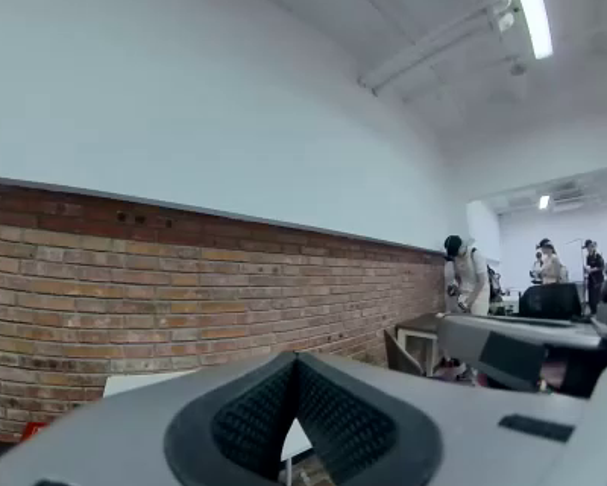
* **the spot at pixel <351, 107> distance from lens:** 159.3 cm.
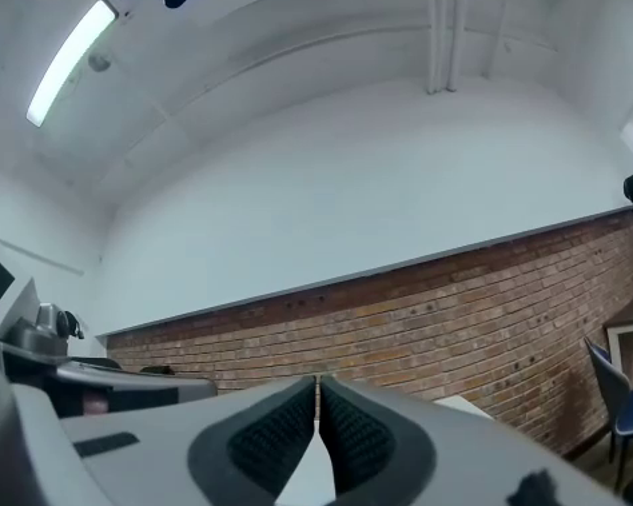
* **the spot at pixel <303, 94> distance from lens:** 167.5 cm.
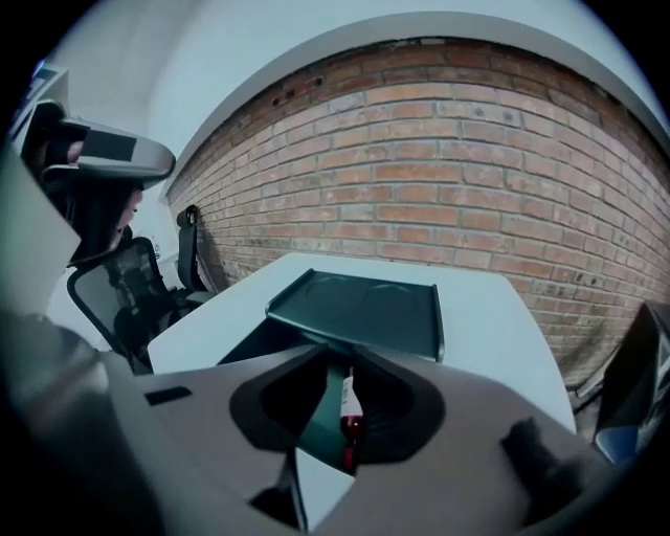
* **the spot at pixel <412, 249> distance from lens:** 46.1 cm.
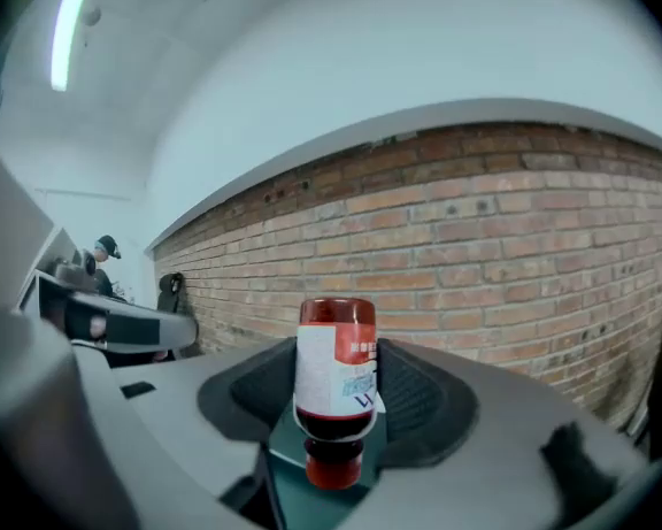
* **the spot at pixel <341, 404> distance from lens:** 8.3 cm.
